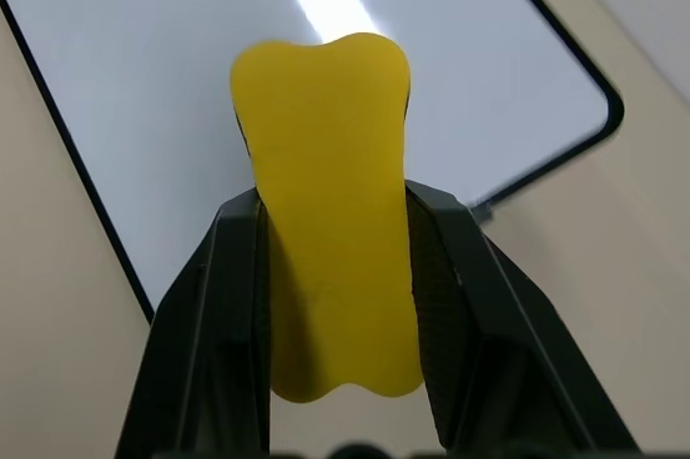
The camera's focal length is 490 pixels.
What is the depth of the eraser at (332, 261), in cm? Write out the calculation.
Physical span: about 6.3 cm
Endpoints: (318, 45), (341, 384)
Apparent span = sqrt((341 - 318)^2 + (384 - 45)^2) = 340 px
Depth = focal length * physical span / apparent span = 490 * 6.3 / 340 = 9.1 cm
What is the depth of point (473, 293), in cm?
6.4
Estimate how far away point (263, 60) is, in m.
0.096
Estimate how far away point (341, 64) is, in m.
0.095
